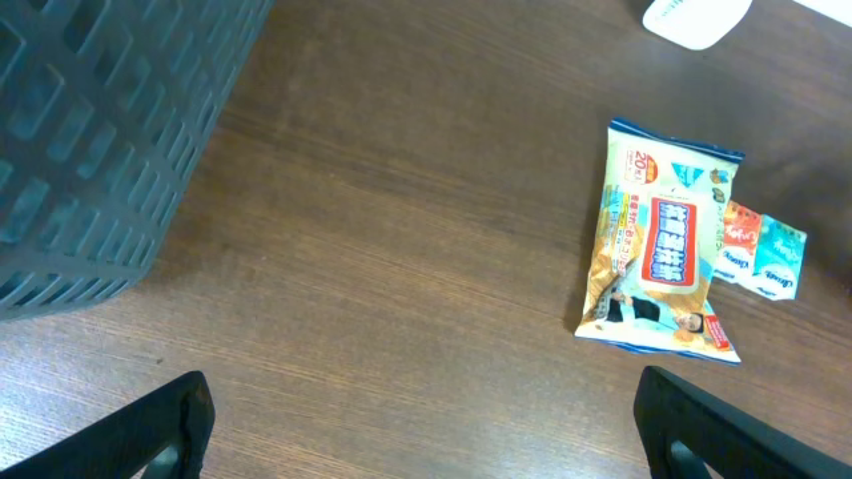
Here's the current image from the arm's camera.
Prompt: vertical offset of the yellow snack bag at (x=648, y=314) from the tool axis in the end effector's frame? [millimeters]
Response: The up/down move of the end effector in its own frame that lines it up with the yellow snack bag at (x=648, y=314) is 155 mm down.

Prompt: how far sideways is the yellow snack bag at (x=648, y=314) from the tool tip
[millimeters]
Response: Maybe 198 mm right.

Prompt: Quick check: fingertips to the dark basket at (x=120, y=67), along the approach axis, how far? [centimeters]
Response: Estimated 12.9 cm.

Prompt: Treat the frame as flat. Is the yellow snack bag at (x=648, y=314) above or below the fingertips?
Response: In the frame, the yellow snack bag at (x=648, y=314) is above the fingertips.

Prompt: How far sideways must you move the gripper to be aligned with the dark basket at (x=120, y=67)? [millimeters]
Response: Roughly 132 mm left for the dark basket at (x=120, y=67).

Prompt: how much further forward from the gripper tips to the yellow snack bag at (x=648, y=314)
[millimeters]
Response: The yellow snack bag at (x=648, y=314): 243 mm.

